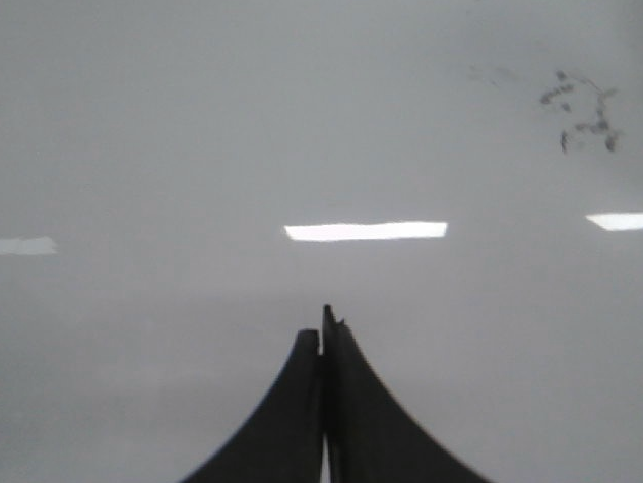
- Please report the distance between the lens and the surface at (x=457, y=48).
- 34.2 centimeters
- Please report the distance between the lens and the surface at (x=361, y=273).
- 33.0 centimeters
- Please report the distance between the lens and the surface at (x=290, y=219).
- 33.3 centimeters
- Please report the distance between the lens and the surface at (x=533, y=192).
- 33.4 centimeters
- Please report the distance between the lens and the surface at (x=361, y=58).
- 34.1 centimeters
